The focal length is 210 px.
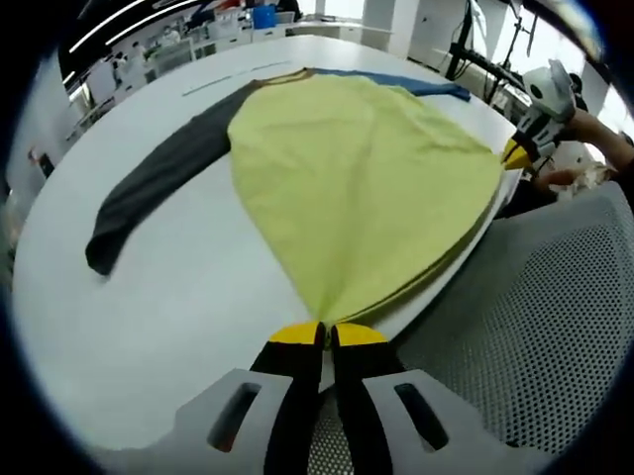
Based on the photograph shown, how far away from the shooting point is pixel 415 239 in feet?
0.529

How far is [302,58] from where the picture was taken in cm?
43.3

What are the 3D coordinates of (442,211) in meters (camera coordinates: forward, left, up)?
(0.178, -0.111, 0.021)

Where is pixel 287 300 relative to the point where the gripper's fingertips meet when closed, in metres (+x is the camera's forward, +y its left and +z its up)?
(0.013, 0.023, 0.005)

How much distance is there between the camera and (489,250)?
0.162 m

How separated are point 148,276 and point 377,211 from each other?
214mm

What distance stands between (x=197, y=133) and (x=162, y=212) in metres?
0.134

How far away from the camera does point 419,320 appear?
13.5 centimetres

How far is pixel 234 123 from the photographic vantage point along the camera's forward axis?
237 millimetres

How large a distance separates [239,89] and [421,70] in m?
0.568

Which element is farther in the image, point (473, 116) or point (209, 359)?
point (473, 116)

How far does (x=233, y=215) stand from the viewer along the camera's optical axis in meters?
0.169

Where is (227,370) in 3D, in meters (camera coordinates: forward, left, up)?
(0.108, 0.066, -0.093)

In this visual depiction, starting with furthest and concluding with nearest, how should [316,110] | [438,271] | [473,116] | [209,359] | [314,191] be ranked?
[473,116] > [316,110] > [314,191] > [438,271] > [209,359]

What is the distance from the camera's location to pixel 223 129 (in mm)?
231

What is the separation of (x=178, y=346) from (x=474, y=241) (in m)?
0.271

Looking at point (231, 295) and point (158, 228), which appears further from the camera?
point (158, 228)

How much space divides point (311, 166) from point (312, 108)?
125 mm

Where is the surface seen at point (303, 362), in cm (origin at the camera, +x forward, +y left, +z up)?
(7.0, 0.8, -5.0)

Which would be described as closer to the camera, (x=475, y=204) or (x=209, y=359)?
(x=209, y=359)

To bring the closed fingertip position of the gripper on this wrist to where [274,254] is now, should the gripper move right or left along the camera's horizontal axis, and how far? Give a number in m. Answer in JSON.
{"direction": "left", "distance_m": 0.035}

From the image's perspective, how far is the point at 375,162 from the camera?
206mm

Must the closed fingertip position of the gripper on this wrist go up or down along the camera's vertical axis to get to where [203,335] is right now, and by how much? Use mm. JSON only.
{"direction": "down", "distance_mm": 23}

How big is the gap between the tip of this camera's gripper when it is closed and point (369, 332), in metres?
0.042

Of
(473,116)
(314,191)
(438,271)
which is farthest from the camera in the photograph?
(473,116)

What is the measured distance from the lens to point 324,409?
102 millimetres

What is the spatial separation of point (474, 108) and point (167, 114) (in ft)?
2.288
